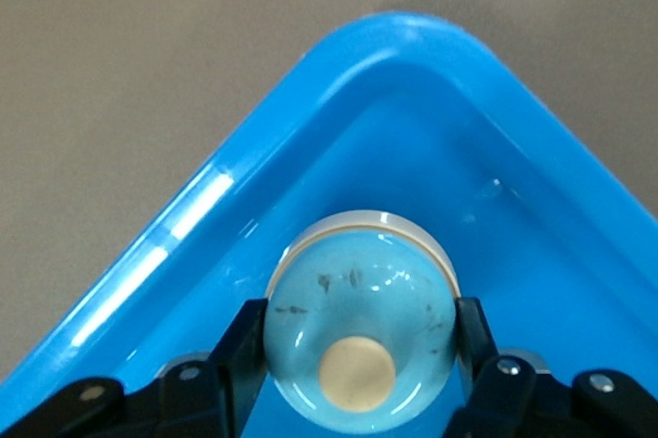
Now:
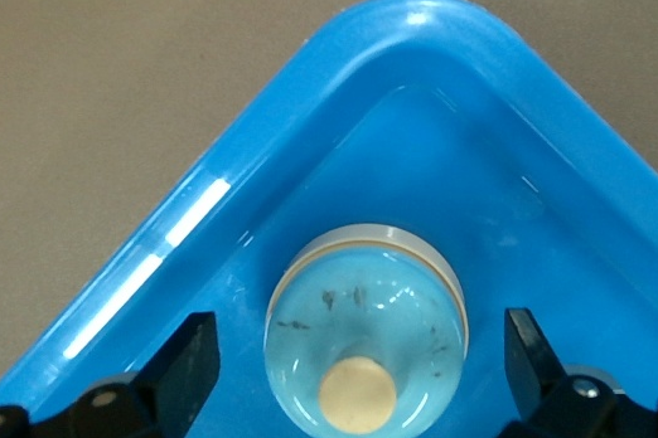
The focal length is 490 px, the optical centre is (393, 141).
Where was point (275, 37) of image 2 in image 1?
[274, 46]
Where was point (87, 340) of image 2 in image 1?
[107, 319]
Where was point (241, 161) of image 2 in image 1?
[245, 160]
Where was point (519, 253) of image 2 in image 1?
[495, 244]
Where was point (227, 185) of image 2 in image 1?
[231, 182]
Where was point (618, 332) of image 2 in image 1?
[583, 316]
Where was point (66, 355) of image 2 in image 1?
[88, 332]
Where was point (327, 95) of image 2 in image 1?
[321, 103]
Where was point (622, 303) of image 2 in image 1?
[586, 290]
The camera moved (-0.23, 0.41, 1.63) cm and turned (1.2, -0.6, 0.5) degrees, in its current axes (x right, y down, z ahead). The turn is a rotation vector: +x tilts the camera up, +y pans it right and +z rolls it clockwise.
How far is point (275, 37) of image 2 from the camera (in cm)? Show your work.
In image 1: (274, 46)
Lens distortion: small
Without the rotation = (274, 46) rotated by (-1.2, 0.6, -0.5) degrees = (279, 58)
Disparity in y = 58 - 37 = 21 px
Pixels from centre = 58 - 141 = -83 px
Depth = (focal length * move down - pixels from centre * move ahead) / disparity = (490 * 0.41 - (-83) * 1.63) / 21 = (200.9 - (-135.29)) / 21 = 336.19 / 21 = 16.0 cm
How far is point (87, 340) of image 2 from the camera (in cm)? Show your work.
In image 1: (107, 319)
Lens distortion: small
Without the rotation = (107, 319) rotated by (-1.2, 0.6, -0.5) degrees = (113, 332)
Disparity in x = 113 - 87 = 26 px
Pixels from centre = 113 - 393 = -280 px
Depth = (focal length * move right - pixels from centre * move ahead) / disparity = (490 * (-0.23) - (-280) * 1.63) / 26 = (-112.7 - (-456.4)) / 26 = 343.7 / 26 = 13.2 cm
